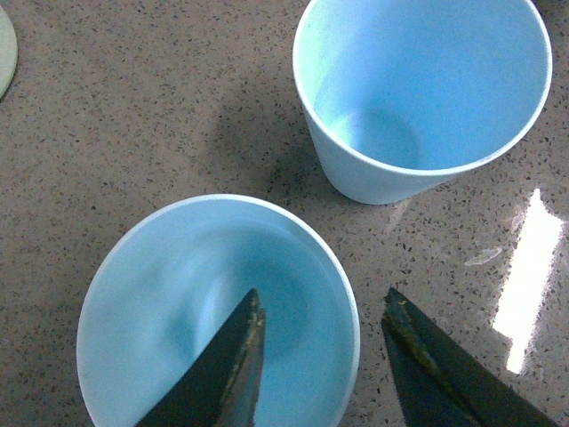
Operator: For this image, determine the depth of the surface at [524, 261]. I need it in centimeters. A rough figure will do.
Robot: The surface at [524, 261] sits about 17cm away.
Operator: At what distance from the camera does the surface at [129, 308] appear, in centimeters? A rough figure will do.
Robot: Approximately 12cm.
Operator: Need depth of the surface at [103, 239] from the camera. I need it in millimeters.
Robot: I'd say 188mm.
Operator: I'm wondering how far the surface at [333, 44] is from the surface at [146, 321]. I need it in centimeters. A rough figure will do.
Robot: approx 13cm
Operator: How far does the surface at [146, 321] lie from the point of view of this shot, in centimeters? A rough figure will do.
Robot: It's roughly 13cm from the lens.
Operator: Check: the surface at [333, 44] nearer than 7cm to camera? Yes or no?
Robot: no
